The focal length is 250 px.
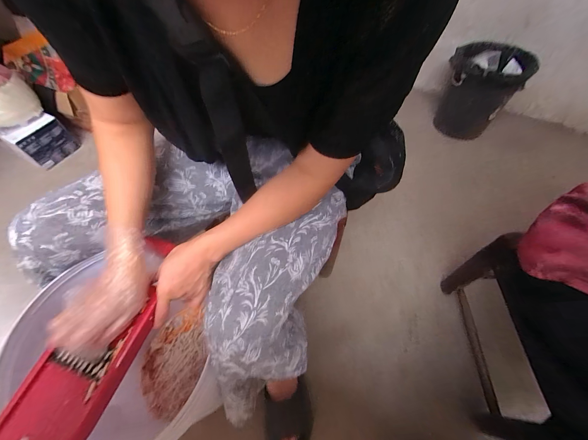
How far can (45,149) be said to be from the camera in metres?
0.934

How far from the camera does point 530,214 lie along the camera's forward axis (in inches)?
32.32

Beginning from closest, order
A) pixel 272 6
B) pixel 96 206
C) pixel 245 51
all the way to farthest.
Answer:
pixel 272 6
pixel 245 51
pixel 96 206

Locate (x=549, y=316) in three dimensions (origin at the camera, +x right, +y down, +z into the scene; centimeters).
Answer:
(34.9, 13.1, 34.2)

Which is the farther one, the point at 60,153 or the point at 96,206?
the point at 60,153

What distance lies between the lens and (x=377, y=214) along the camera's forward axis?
870mm

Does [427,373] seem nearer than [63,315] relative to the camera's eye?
No

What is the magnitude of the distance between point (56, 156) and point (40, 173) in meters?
0.082

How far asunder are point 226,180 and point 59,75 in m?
1.055

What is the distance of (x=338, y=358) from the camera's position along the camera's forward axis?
0.658 metres

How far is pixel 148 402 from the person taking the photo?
57.9 cm

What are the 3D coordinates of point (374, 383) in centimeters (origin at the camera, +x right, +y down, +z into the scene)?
(19.2, 38.9, 59.5)

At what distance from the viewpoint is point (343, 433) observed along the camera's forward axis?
578 millimetres

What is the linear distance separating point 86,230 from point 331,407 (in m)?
0.651

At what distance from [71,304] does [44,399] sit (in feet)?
0.392

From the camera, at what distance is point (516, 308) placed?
0.432m

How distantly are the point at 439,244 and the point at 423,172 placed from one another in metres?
0.460

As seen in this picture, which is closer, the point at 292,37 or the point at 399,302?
the point at 292,37

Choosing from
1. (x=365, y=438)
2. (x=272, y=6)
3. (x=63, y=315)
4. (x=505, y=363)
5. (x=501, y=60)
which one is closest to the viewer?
(x=272, y=6)

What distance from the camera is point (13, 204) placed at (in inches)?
34.60

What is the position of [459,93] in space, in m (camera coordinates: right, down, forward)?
(0.665, -0.507, 1.004)

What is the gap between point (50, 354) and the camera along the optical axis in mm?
328

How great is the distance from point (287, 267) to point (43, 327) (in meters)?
0.417
